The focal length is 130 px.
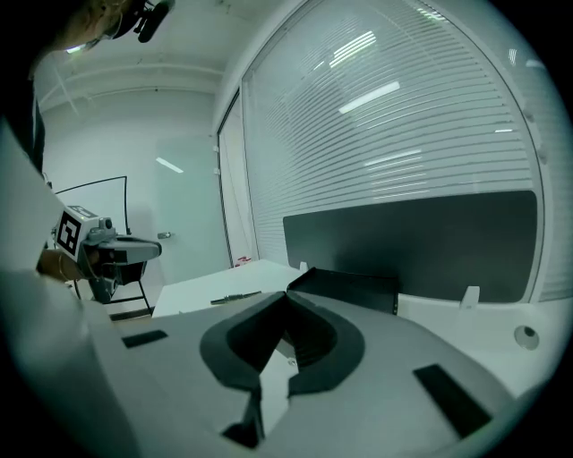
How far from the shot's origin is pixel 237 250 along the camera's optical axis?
6.548ft

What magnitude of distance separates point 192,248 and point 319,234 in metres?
1.66

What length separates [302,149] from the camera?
512 millimetres

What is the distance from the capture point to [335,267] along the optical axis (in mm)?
427

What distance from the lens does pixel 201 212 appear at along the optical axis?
155.6 cm

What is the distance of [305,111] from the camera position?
0.46m

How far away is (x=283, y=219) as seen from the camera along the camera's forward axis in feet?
2.00

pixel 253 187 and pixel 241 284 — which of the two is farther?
pixel 253 187

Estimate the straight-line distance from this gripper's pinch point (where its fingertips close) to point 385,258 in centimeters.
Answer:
32.9

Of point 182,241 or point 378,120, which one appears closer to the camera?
point 378,120

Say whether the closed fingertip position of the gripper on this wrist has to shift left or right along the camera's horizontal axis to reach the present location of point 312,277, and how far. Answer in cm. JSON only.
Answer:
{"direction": "right", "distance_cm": 8.5}

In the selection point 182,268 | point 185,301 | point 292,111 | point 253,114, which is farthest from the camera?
point 182,268

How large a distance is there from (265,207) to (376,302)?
69.9 centimetres

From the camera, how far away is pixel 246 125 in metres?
0.87

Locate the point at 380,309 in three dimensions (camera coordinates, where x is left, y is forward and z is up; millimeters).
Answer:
(-166, 184, -145)

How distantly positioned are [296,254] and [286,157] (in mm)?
443

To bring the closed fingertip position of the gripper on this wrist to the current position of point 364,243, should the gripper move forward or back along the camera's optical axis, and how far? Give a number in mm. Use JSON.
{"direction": "forward", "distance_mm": 233}

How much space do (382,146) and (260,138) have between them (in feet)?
2.27

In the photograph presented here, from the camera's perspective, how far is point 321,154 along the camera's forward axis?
0.44 m

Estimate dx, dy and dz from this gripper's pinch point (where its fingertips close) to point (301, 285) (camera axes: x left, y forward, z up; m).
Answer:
(-0.048, 0.227, -0.100)

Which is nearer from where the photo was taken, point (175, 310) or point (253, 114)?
point (175, 310)

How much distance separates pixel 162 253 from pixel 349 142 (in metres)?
2.05

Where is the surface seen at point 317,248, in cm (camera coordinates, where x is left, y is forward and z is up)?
(-11.6, 47.8, -7.8)

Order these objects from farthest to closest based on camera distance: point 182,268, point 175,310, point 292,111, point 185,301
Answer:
1. point 182,268
2. point 292,111
3. point 185,301
4. point 175,310

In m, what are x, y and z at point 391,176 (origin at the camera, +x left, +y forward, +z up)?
(-0.277, 0.287, 0.131)

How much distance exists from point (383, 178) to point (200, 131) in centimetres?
223.9

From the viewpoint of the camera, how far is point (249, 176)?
90.1 centimetres
